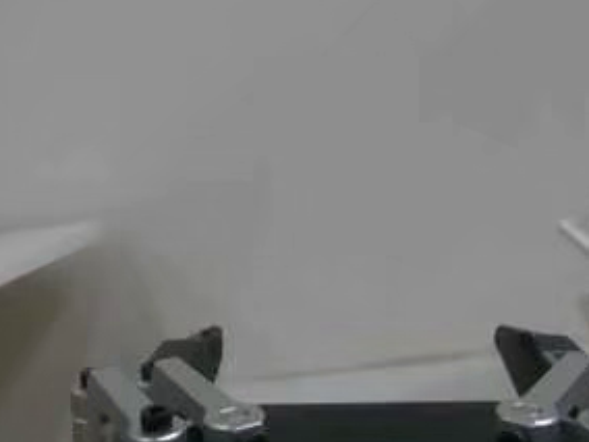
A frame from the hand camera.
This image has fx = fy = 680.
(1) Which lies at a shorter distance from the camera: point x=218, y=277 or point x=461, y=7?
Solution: Point x=461, y=7 is closest.
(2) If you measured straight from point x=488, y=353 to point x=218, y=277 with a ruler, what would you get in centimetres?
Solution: I'd say 30.7 cm.
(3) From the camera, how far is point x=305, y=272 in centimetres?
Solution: I'd say 75.4 cm.
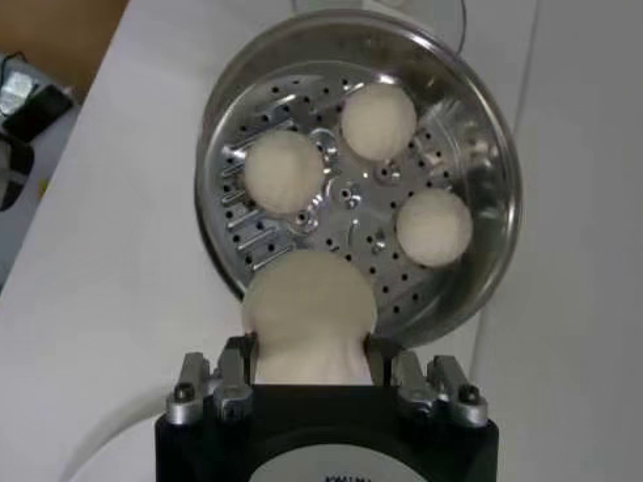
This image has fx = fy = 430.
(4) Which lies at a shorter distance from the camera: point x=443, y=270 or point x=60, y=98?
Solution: Point x=443, y=270 is closest.
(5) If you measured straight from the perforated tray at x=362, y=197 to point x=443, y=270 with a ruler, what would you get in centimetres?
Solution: I'd say 11.0 cm.
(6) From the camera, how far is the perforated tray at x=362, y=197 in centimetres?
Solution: I'd say 44.0 cm.
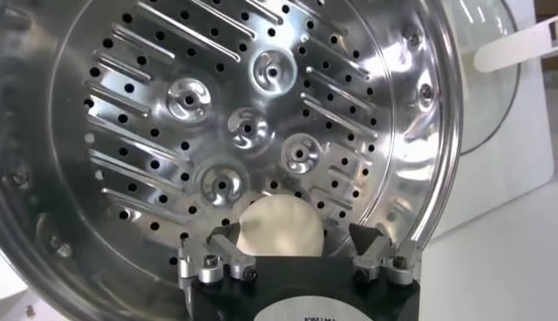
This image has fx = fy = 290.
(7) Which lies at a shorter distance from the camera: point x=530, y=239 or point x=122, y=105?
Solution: Point x=122, y=105 is closest.
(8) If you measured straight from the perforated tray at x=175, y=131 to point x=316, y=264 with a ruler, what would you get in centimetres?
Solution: I'd say 14.7 cm.
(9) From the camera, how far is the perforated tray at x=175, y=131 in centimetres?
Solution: I'd say 22.4 cm.
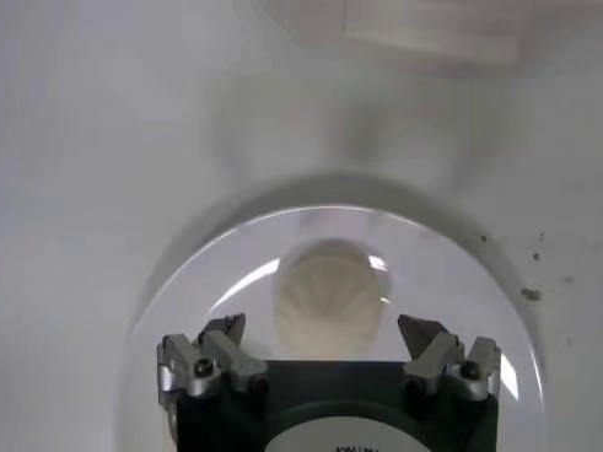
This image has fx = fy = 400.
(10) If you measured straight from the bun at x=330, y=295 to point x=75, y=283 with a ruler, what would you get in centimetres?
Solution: I'd say 20.3 cm.
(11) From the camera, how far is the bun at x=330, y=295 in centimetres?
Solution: I'd say 30.7 cm.
